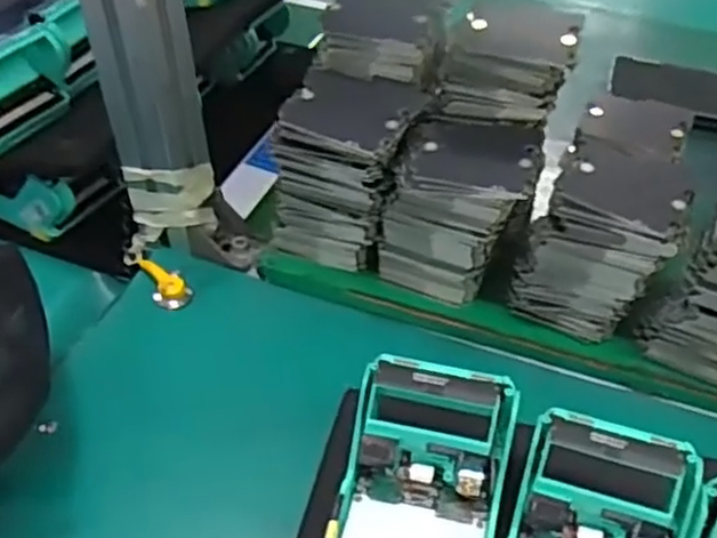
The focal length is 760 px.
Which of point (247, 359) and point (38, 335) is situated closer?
point (38, 335)

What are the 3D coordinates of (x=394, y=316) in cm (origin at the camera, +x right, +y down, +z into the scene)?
(2.4, 3.2, 49.7)

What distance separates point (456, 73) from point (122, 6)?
188mm

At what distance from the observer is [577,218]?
39.9 centimetres

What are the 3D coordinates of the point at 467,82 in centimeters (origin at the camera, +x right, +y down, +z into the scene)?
(6.6, -11.1, 45.8)

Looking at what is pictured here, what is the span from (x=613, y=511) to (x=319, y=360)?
0.216 meters

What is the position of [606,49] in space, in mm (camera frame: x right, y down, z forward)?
(255, -224, 780)

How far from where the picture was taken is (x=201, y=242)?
523 millimetres

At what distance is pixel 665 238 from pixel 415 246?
0.146 metres

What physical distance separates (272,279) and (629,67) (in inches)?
14.94

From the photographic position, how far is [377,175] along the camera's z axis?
0.432 m

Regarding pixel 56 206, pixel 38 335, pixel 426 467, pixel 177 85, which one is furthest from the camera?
pixel 56 206

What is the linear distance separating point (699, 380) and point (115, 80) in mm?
382

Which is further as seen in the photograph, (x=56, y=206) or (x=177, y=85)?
(x=56, y=206)

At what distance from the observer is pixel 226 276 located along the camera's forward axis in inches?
20.52

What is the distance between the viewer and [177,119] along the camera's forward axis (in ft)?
1.572

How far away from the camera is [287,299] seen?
513mm

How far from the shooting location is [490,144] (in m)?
0.422

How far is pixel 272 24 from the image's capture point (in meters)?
0.750

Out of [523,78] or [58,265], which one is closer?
[523,78]

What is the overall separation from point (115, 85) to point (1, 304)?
141mm

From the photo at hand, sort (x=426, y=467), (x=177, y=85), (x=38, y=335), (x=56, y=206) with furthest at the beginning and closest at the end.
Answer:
(x=56, y=206) → (x=177, y=85) → (x=38, y=335) → (x=426, y=467)

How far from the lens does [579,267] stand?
0.423m
